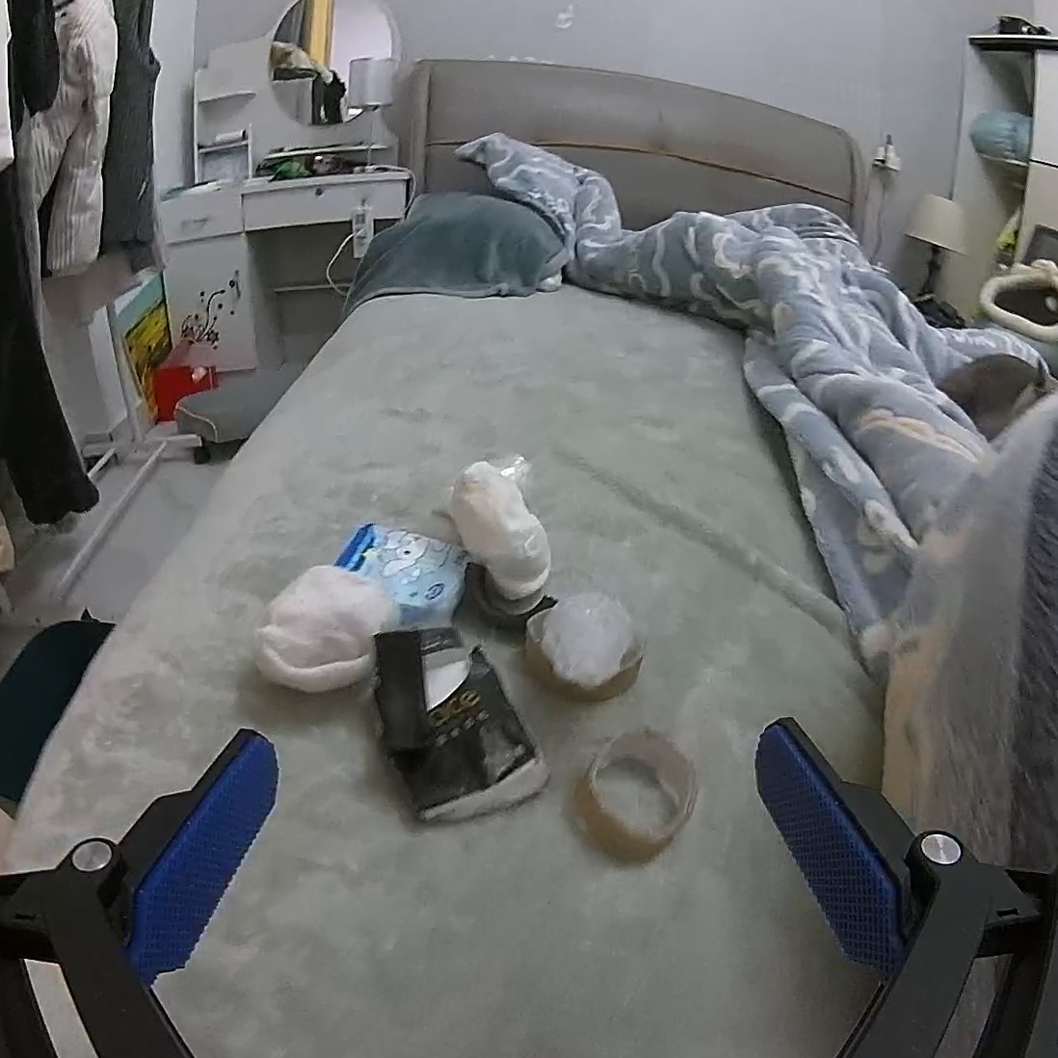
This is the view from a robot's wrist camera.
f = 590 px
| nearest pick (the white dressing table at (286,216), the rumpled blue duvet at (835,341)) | rumpled blue duvet |
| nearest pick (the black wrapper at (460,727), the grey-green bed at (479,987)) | grey-green bed |
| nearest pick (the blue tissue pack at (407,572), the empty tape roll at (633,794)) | empty tape roll |
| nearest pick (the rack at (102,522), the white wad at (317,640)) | white wad |
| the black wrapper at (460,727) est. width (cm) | 5.5 |
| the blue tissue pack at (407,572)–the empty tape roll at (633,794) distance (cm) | 16.7 |
